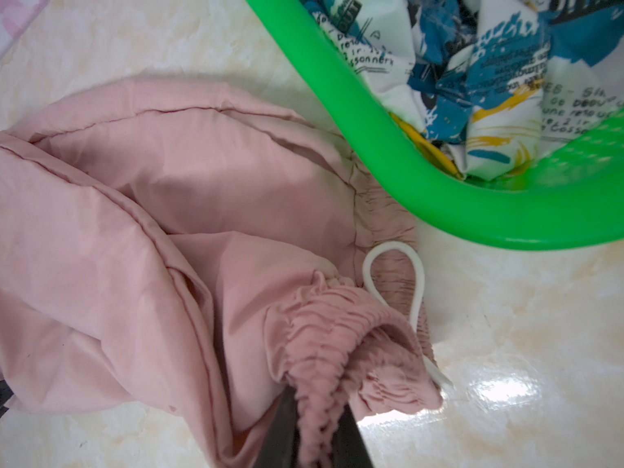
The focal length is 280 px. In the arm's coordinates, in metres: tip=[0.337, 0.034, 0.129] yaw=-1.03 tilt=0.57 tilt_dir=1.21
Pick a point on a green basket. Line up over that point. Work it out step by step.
Green basket: at (621, 180)
Where the gripper would land: (366, 311)
Offset right in the picture: about 0.094 m
Offset up in the picture: about 0.069 m
Picture right, in the arm's axes = (cos(yaw), sin(yaw)) = (cos(-1.03), sin(-1.03)) = (0.515, -0.857)
Picture up, in the arm's axes = (-sin(yaw), cos(yaw)) = (0.857, 0.515)
Move = offset right * picture right + offset up * picture up = 0.094 * (0.515, -0.857) + 0.069 * (0.857, 0.515) = (0.108, -0.045) m
New position = tip + move = (0.337, 0.034) + (0.108, -0.045) = (0.445, -0.011) m
Length of the move = sqrt(0.108^2 + (-0.045)^2) = 0.117 m
Lined up to begin with (within 0.02 m)? 0.117 >= 0.02, so no
